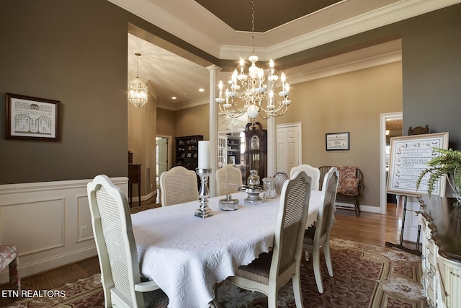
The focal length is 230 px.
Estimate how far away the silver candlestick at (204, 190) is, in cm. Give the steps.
Edges: (203, 168), (203, 218)
True span ≈ 36.4 cm
Span in the image = 218 − 168 = 50 px
Depth = focal length × true span / span in the image = 230 × 36.4 / 50 = 167.4 cm
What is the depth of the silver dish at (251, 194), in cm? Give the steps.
Edges: (238, 189), (264, 189)
True span ≈ 23.9 cm
Span in the image = 264 − 238 = 26 px
Depth = focal length × true span / span in the image = 230 × 23.9 / 26 = 211.4 cm
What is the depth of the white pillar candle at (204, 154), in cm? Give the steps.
Edges: (204, 140), (203, 169)
True span ≈ 20.0 cm
Span in the image = √((204 − 203)² + (169 − 140)²) = 29 px
Depth = focal length × true span / span in the image = 230 × 20.0 / 29 = 158.6 cm
